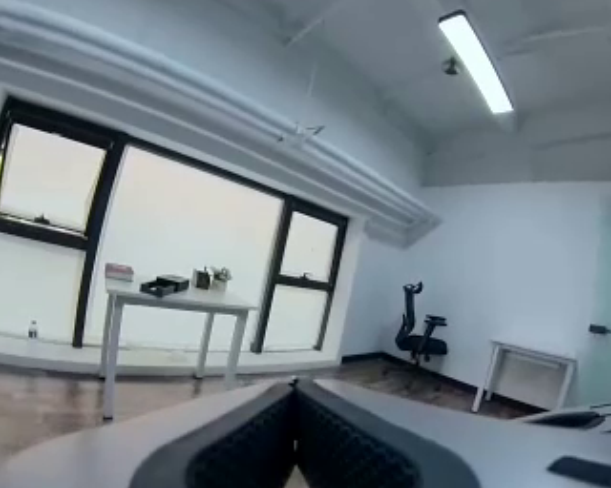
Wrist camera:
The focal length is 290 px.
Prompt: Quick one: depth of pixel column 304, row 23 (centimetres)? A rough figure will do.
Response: around 231 centimetres

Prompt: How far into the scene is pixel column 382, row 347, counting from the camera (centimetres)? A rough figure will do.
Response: around 384 centimetres

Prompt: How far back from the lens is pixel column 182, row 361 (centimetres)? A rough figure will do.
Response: around 216 centimetres

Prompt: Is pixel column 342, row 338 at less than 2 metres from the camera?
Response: no

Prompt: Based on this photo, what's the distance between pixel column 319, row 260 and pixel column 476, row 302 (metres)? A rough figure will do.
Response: around 1.93 metres

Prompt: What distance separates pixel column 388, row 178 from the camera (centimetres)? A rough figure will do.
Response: around 342 centimetres

